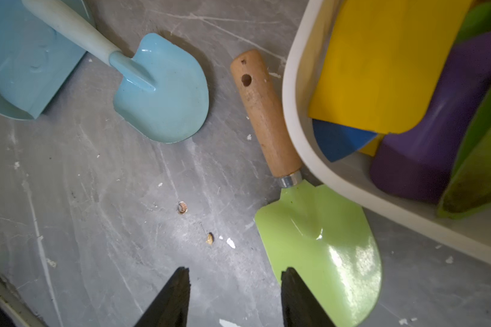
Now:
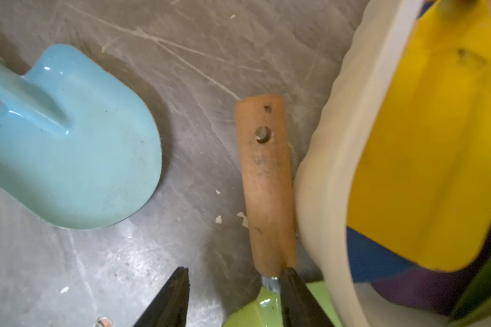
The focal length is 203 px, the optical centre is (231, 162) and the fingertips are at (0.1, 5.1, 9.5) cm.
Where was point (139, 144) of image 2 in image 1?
[195, 89]
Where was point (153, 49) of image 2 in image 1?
[200, 25]
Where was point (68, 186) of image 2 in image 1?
[158, 121]
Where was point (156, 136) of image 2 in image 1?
[205, 84]
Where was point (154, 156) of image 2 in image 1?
[204, 97]
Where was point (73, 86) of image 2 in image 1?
[157, 60]
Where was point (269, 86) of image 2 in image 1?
[283, 32]
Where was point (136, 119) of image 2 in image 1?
[193, 74]
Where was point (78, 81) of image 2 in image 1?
[160, 55]
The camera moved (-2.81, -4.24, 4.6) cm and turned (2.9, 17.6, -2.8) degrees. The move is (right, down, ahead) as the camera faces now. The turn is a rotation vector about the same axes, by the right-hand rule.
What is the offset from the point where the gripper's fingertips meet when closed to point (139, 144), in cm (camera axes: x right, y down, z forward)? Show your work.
Match in image 1: (195, 89)
Lens distortion: small, but non-square pixels can throw off triangulation
Estimated depth ≈ 11.1 cm
Right of the camera = (x - centre x) * depth / focal length = (139 - 231) * 11.1 / 203 = -5.0 cm
Down from the camera = (y - centre y) * depth / focal length = (144 - 162) * 11.1 / 203 = -1.0 cm
From the fingertips = (right, down, depth) - fingertips = (-5.0, -1.0, 11.1) - (0.1, 5.1, 9.5) = (-5.1, -6.1, 1.6) cm
Between the fingers? no
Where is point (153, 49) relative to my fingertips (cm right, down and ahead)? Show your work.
Match in image 1: (200, 25)
Lens distortion: small, but non-square pixels can throw off triangulation
Estimated depth ≈ 11.9 cm
Right of the camera ≈ -4.6 cm
Down from the camera ≈ -6.2 cm
From the fingertips = (right, down, depth) - fingertips = (-4.6, -6.2, 11.9) - (0.1, 5.1, 9.5) = (-4.7, -11.3, 2.4) cm
Between the fingers? no
